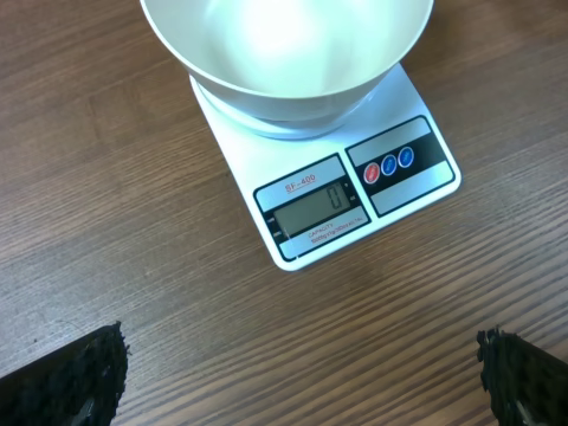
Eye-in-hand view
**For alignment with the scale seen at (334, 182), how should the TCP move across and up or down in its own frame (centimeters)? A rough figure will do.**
2 centimetres right, 3 centimetres down

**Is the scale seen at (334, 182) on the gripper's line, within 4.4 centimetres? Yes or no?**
yes

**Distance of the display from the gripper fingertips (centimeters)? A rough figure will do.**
18 centimetres

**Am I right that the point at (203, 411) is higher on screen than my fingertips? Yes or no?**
no

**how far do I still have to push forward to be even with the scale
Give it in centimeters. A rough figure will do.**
18 centimetres

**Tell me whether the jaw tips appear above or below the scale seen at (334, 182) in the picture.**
below

